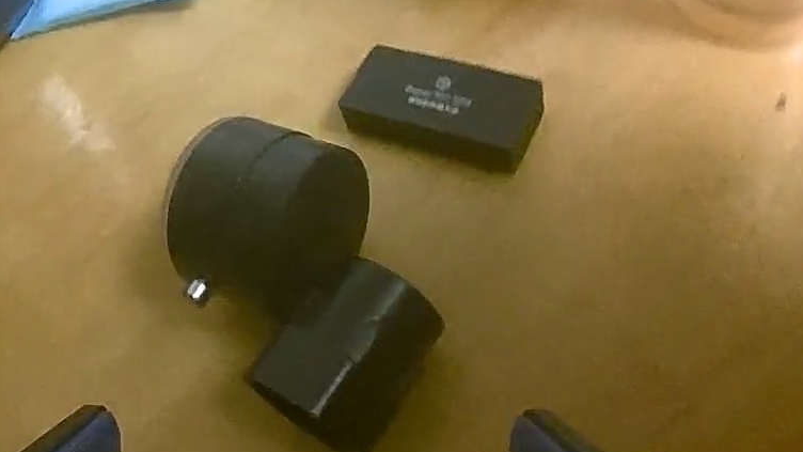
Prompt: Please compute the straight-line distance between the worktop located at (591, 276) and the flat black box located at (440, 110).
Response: approximately 7.6 cm

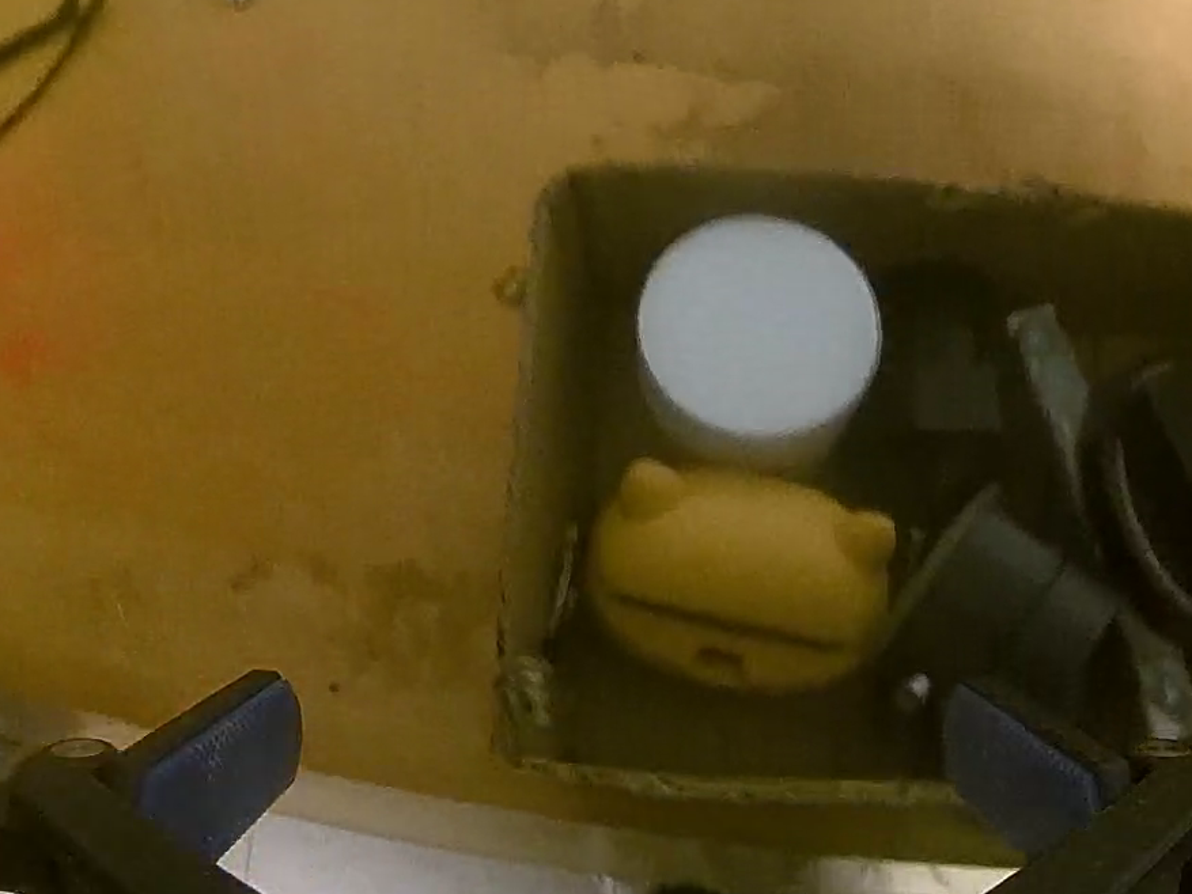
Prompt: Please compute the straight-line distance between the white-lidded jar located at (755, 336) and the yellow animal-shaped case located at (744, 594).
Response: approximately 5.5 cm

